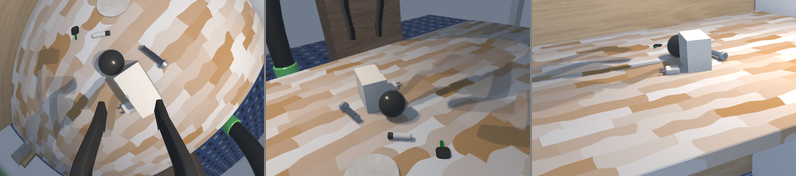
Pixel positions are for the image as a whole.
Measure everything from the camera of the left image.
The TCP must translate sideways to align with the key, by 6.5 inches to the left.
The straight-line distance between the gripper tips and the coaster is 11.5 inches.
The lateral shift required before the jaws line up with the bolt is 2.7 inches to the right.
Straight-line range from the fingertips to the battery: 9.0 inches.
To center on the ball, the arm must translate left.
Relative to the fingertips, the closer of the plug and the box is the box.
